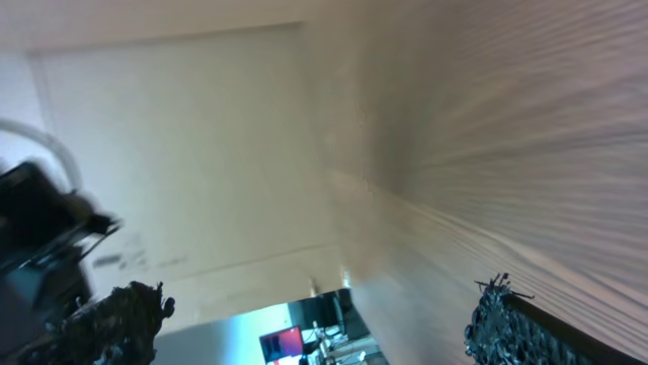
The front-to-back separation from the spot at pixel [532, 241] back to the spot at pixel [44, 280] is nine centimetres.
Out of the spot at pixel [519, 107] and the spot at pixel [318, 155], the one further from the camera is the spot at pixel [318, 155].
Of the spot at pixel [129, 304] and the spot at pixel [331, 270], the one nearer the lens is the spot at pixel [129, 304].
The straight-line distance between the spot at pixel [318, 155] and the spot at pixel [129, 304] is eighty centimetres.
